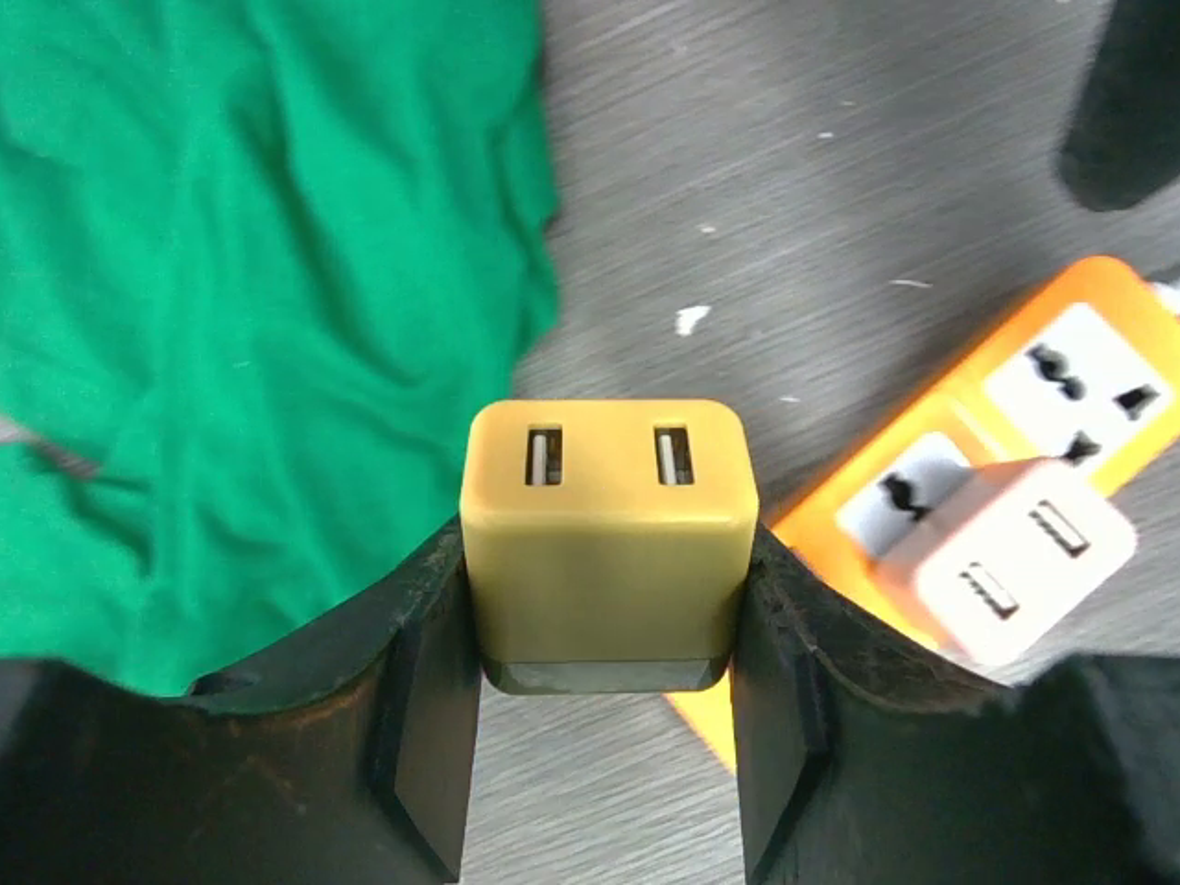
For a person facing the camera, which one is on their right, the orange socket strip or the yellow plug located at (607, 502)? Return JSON.
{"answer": "the yellow plug"}
Two claims: the yellow plug is to the left of the orange socket strip, or the yellow plug is to the right of the orange socket strip, from the camera's view. Which direction appears in the true claim: left or right? Return JSON.
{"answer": "left"}
Suppose a radar at the camera lens pinged once. Would the echo off the orange socket strip arrive after the echo off the yellow plug? Return JSON.
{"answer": "yes"}
To make 'the yellow plug is ___ the camera than the orange socket strip' false, which would you put in the blank, closer to or farther from? Return JSON.
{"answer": "farther from"}
